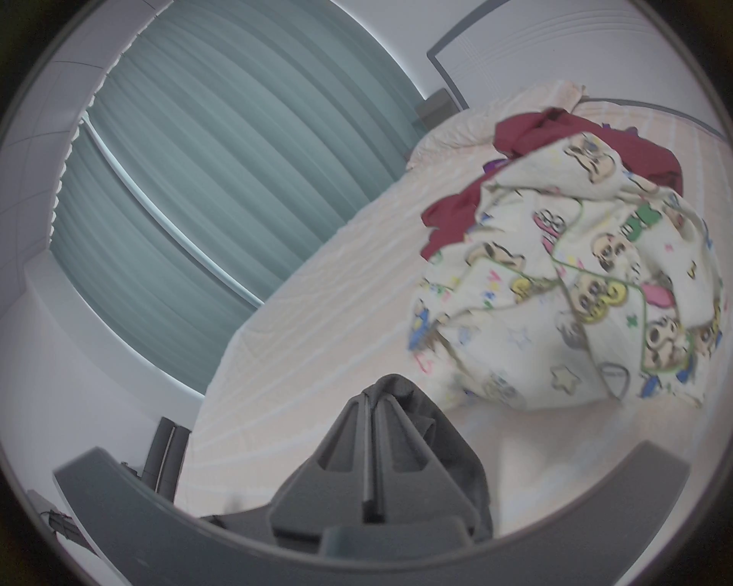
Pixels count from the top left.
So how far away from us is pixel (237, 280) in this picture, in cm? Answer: 128.5 cm.
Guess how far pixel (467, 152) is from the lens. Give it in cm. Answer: 49.7 cm.
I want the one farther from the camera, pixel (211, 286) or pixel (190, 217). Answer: Pixel (211, 286).
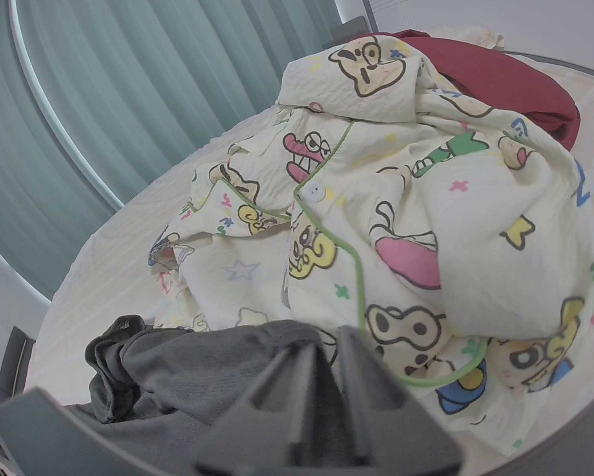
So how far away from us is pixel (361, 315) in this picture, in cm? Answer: 7.7 cm.
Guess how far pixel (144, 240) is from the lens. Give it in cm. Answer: 38.4 cm.
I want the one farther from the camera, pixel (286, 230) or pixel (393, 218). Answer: Pixel (286, 230).
